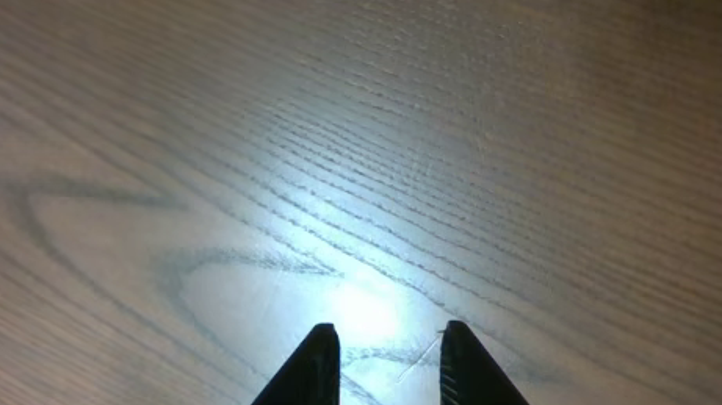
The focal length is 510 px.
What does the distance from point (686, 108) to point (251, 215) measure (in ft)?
0.620

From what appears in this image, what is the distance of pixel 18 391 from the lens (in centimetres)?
32.4

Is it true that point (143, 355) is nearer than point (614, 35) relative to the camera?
No

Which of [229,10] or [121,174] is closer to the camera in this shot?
[229,10]

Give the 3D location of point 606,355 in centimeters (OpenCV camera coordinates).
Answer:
(10.6, 6.6, 21.6)

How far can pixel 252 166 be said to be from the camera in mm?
237

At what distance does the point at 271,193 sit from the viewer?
0.238 metres

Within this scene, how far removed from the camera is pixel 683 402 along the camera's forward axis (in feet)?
0.695

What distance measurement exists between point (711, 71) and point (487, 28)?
0.083 m

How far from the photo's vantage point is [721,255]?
191 mm

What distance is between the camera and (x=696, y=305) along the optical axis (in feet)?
0.654

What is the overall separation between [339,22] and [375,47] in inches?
0.72

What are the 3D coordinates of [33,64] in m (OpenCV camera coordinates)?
(-0.161, -0.068, 0.255)

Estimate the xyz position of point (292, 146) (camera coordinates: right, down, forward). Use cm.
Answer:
(-3.0, -2.5, 22.9)

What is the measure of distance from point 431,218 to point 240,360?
0.129 metres

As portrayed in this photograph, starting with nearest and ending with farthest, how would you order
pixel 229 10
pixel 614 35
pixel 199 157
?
pixel 614 35, pixel 229 10, pixel 199 157

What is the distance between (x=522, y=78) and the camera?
0.194 m

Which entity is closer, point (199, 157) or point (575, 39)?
point (575, 39)

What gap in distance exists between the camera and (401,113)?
0.692ft

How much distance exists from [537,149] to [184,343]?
0.205 metres

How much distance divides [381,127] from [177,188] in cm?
10.7

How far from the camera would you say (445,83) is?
203 mm

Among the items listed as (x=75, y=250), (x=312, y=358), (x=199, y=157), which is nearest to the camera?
(x=312, y=358)
